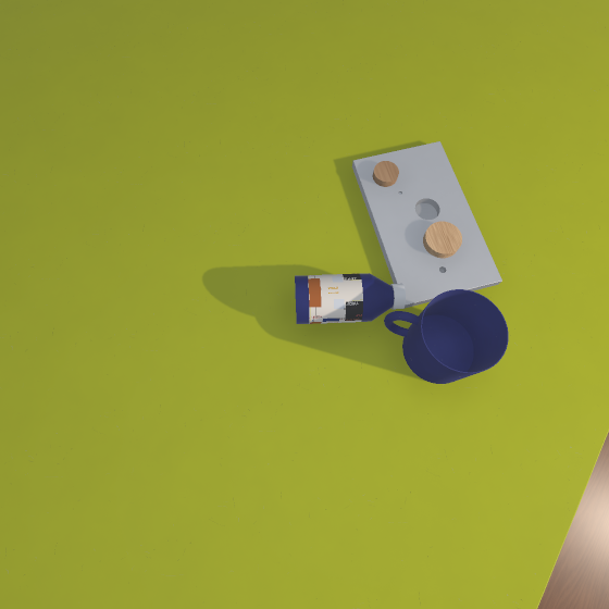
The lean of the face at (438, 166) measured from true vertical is 90 degrees.
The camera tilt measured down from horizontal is 71 degrees.
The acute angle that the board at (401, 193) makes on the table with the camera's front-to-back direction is 15 degrees.
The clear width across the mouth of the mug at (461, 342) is 0.08 metres.
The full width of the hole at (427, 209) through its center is 0.03 metres.
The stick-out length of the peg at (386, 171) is 0.01 metres.
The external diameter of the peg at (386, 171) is 0.03 metres.
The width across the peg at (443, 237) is 0.05 metres.
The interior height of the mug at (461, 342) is 0.08 metres.
